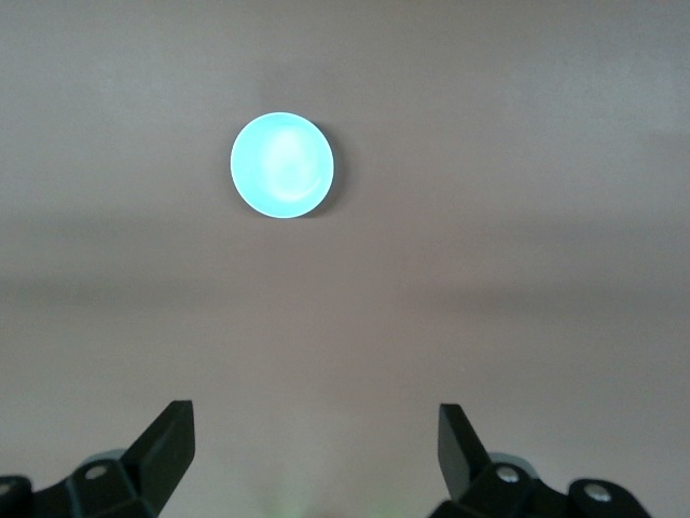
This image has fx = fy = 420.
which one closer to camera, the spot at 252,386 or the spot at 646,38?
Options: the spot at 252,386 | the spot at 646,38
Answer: the spot at 646,38
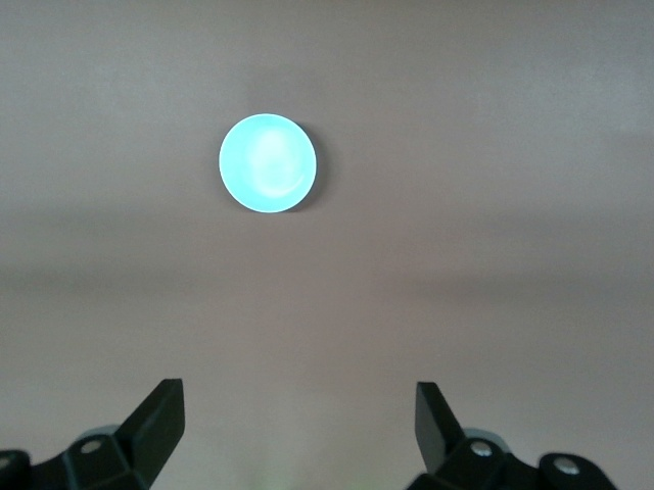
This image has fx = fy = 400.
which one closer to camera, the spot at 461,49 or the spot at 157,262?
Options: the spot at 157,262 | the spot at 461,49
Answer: the spot at 461,49
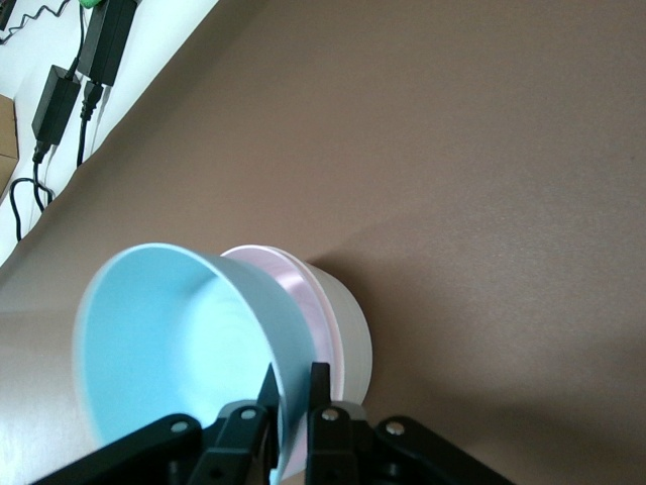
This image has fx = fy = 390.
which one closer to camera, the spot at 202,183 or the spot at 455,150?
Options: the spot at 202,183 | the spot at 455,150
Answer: the spot at 455,150
